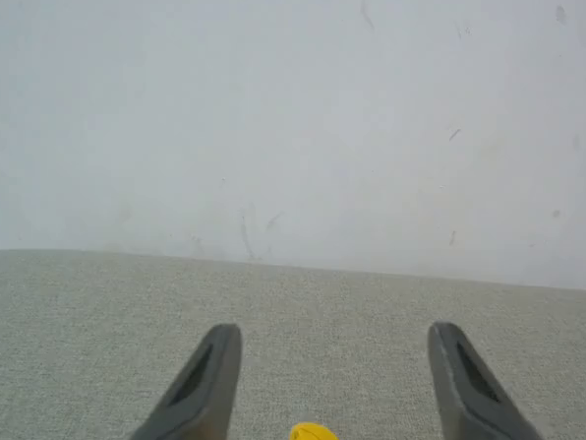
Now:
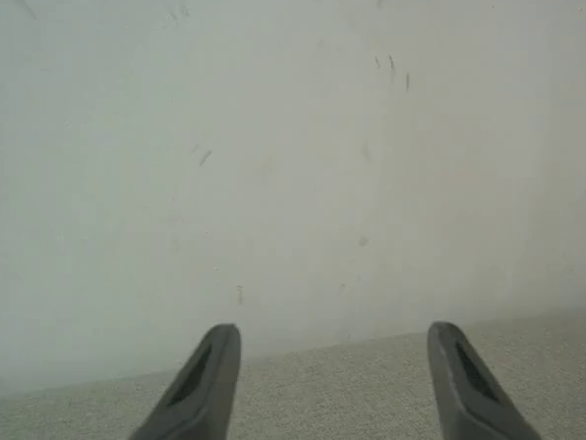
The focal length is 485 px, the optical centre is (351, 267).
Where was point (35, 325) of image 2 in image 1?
[321, 231]
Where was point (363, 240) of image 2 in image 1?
[556, 212]
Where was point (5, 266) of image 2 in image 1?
[314, 188]
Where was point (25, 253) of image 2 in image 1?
[328, 182]
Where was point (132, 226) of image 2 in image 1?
[396, 174]
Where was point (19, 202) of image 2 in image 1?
[333, 147]
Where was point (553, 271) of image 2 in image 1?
out of view
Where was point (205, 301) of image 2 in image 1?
[427, 237]
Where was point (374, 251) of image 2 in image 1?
[563, 223]
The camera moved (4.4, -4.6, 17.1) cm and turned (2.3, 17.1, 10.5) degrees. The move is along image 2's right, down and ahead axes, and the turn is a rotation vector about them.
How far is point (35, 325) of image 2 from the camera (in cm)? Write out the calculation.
Match in image 1: (321, 231)
Lens distortion: small
Without the rotation = (321, 231) rotated by (-2.3, -17.1, -10.5) degrees = (165, 269)
Shift in x = 165 − 35 = 130 px
Pixels from centre = 165 − 351 = -186 px
Depth = (focal length × move right − pixels from centre × move ahead) / shift = (485 × 4.4 − (-186) × 17.1) / 130 = (2134 − (-3180.6)) / 130 = 5314.6 / 130 = 40.9 cm
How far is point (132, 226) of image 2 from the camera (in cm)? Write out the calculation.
Match in image 1: (396, 174)
Lens distortion: small
Without the rotation = (396, 174) rotated by (-2.3, -17.1, -10.5) degrees = (234, 199)
Shift in x = 234 − 132 = 102 px
Pixels from centre = 234 − 351 = -117 px
Depth = (focal length × move right − pixels from centre × move ahead) / shift = (485 × 4.4 − (-117) × 17.1) / 102 = (2134 − (-2000.7)) / 102 = 4134.7 / 102 = 40.5 cm
